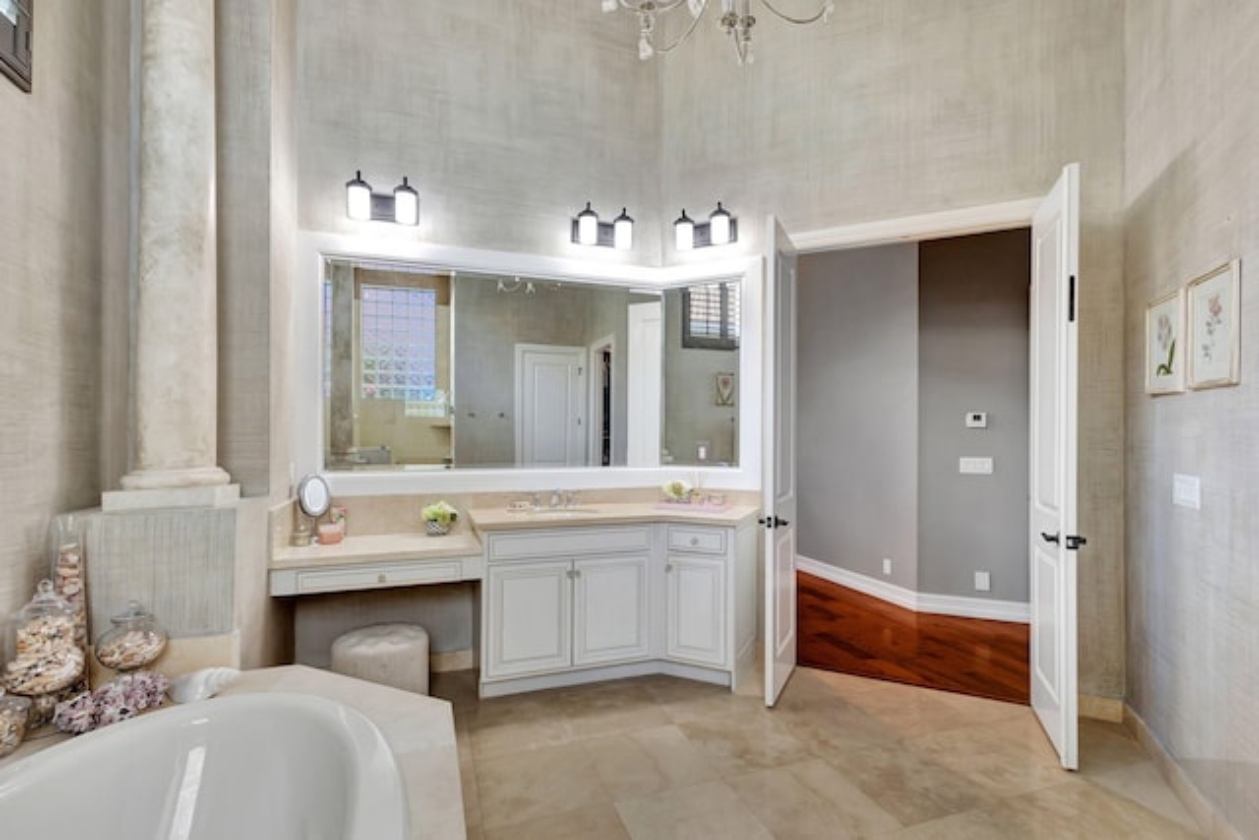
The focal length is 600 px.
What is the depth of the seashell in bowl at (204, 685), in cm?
177.9
